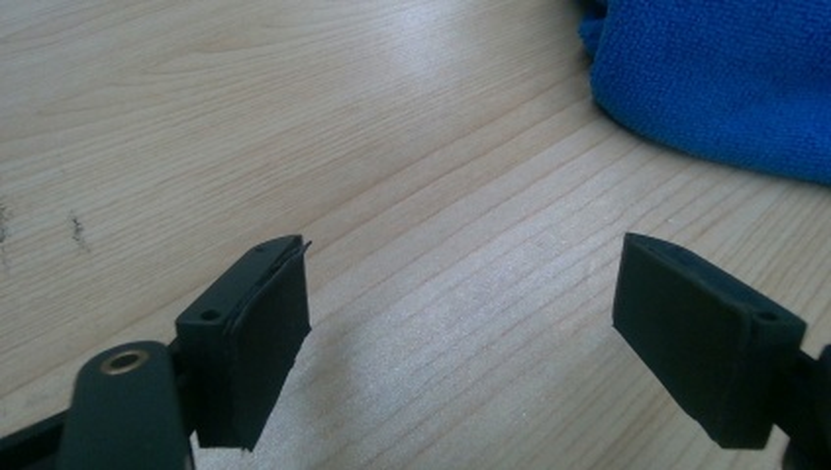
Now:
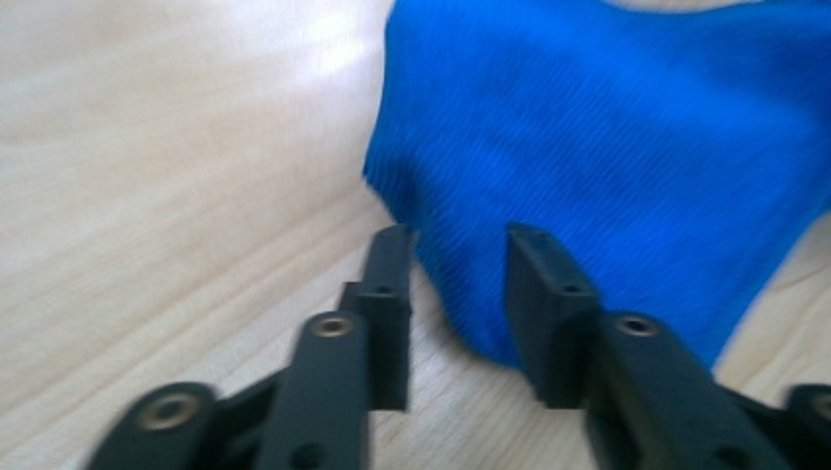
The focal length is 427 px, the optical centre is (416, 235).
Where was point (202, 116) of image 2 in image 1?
[366, 35]
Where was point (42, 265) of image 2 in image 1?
[240, 155]
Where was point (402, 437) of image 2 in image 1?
[583, 333]
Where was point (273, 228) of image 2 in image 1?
[442, 137]
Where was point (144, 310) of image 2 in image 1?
[330, 200]
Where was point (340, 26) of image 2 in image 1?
out of view
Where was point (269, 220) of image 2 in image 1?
[438, 130]
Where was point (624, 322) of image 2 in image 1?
on the gripper
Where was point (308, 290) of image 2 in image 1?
[481, 195]
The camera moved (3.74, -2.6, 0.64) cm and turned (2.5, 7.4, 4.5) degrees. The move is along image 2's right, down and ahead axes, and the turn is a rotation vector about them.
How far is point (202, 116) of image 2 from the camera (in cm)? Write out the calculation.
Same point in image 1: (366, 35)
Lens distortion: small
With the camera's turn undone = (366, 35) rotated by (-2.5, -7.4, -4.5) degrees = (295, 59)
Disparity in x = 295 − 202 = 93 px
Pixels from centre = 295 − 416 = -121 px
Depth = (focal length × move right − pixels from centre × move ahead) / disparity = (427 × 3.74 − (-121) × 0.64) / 93 = (1596.98 − (-77.44)) / 93 = 1674.42 / 93 = 18.0 cm
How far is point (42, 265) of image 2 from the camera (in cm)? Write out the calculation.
Same point in image 1: (240, 155)
Lens distortion: small
With the camera's turn undone = (240, 155) rotated by (-2.5, -7.4, -4.5) degrees = (167, 187)
Disparity in x = 167 − 42 = 125 px
Pixels from centre = 167 − 416 = -249 px
Depth = (focal length × move right − pixels from centre × move ahead) / disparity = (427 × 3.74 − (-249) × 0.64) / 125 = (1596.98 − (-159.36)) / 125 = 1756.34 / 125 = 14.1 cm
